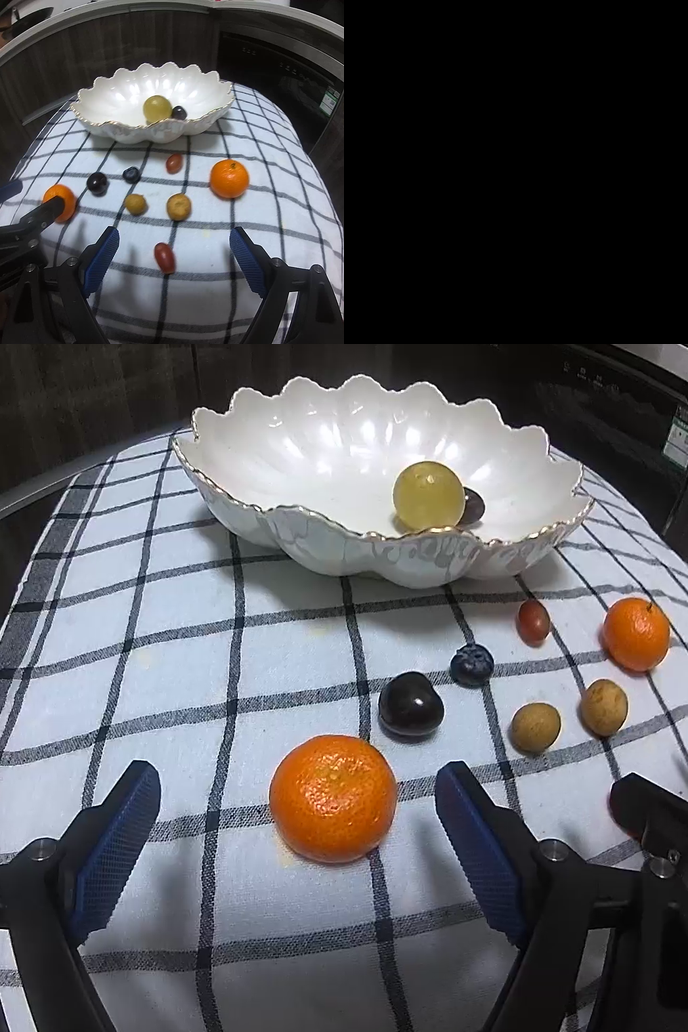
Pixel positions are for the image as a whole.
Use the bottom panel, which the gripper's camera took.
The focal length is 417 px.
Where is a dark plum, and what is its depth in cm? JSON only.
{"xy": [411, 705], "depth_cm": 16.1}
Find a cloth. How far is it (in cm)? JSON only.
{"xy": [167, 636], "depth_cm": 21.3}
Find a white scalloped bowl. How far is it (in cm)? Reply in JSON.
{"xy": [303, 466], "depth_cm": 32.4}
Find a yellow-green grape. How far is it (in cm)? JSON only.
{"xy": [428, 495], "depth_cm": 23.1}
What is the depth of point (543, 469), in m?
0.257
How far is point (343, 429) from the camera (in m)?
0.339
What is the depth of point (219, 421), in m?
0.281
